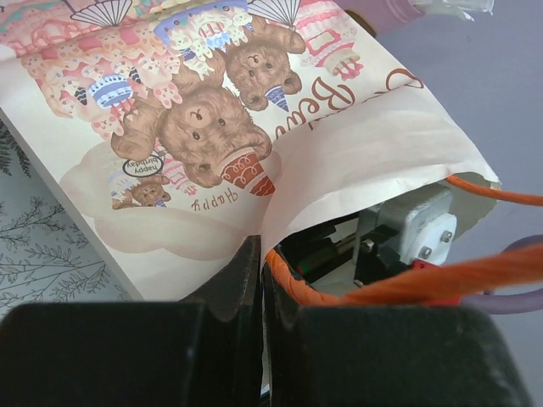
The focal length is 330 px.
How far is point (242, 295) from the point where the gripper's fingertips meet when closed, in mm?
67

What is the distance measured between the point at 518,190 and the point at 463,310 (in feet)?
1.743

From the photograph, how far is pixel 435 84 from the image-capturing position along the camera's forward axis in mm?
511

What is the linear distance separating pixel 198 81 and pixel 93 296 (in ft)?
0.728

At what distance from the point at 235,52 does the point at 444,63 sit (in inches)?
17.47

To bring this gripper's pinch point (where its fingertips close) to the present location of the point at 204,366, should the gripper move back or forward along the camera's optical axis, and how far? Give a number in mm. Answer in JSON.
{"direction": "back", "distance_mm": 113}

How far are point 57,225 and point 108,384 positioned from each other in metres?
0.296

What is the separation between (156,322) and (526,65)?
0.562 meters

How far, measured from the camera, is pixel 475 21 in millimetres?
460

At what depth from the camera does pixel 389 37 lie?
552 millimetres

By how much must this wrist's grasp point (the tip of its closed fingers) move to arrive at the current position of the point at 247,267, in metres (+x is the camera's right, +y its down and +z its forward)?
(-0.004, 0.001, -0.044)

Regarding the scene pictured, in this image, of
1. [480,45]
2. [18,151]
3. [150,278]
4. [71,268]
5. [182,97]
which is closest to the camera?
[150,278]

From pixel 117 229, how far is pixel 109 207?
0.011m

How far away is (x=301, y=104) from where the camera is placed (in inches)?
7.17

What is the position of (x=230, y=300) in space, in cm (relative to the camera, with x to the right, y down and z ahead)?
(-0.8, 2.2, 7.9)

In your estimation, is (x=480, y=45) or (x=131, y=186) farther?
(x=480, y=45)

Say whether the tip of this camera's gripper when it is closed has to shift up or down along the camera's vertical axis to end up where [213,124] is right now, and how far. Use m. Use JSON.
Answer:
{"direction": "up", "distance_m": 0.060}

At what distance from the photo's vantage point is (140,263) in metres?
0.149

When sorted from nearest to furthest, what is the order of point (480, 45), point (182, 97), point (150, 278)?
point (150, 278), point (182, 97), point (480, 45)

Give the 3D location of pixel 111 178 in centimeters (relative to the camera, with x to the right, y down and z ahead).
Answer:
(-7.2, -1.3, 15.6)

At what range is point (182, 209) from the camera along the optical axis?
159mm

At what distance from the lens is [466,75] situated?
47.9 centimetres

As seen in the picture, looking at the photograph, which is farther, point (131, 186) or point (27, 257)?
point (27, 257)

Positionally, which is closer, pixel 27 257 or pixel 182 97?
pixel 182 97

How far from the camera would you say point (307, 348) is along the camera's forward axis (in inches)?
1.23

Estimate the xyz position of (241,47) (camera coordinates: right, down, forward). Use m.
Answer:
(-0.013, -0.090, 0.187)

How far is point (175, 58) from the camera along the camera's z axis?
0.176 meters
